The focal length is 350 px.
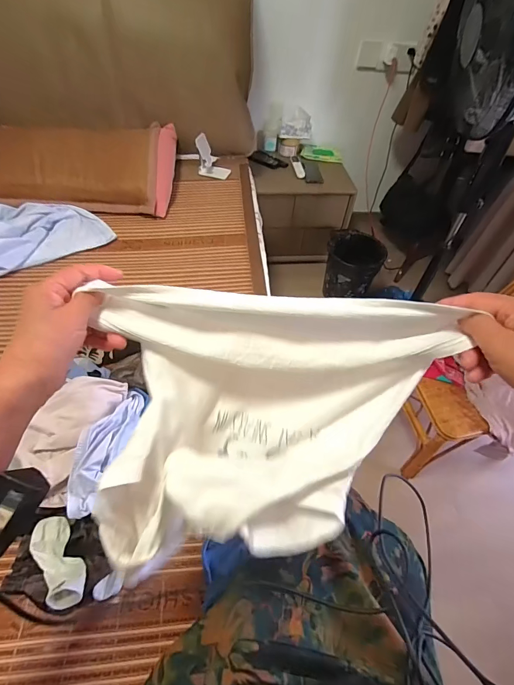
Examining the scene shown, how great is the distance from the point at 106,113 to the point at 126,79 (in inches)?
5.58

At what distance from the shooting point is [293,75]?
146.3 cm

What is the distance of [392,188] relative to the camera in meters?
1.745

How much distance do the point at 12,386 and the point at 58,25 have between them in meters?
1.464

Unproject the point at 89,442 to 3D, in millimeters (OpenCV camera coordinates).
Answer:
(-270, 161, 565)

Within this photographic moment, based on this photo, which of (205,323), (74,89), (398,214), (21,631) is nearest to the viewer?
(205,323)

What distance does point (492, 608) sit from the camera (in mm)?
1004

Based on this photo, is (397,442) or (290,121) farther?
(290,121)

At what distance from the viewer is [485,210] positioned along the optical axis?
1.562 metres

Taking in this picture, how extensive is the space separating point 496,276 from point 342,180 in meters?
0.822

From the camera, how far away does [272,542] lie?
32.5 cm

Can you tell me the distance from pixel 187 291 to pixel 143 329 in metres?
0.061

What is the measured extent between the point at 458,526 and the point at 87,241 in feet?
4.734

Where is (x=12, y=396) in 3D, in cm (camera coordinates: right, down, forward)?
(-19.2, 4.2, 27.5)

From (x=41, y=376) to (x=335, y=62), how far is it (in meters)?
1.735

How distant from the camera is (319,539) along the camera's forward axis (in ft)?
1.068

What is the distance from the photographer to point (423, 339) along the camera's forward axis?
32.6cm

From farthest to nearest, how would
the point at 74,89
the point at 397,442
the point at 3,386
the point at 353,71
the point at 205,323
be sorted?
the point at 353,71 → the point at 74,89 → the point at 397,442 → the point at 205,323 → the point at 3,386

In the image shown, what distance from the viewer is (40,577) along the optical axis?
0.521 m

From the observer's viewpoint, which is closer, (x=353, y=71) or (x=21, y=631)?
(x=21, y=631)

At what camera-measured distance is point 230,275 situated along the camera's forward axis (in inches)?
38.55

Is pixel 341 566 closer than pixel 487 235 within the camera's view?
Yes

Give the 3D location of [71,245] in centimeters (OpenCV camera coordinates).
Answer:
(-54.1, -28.4, 102.4)
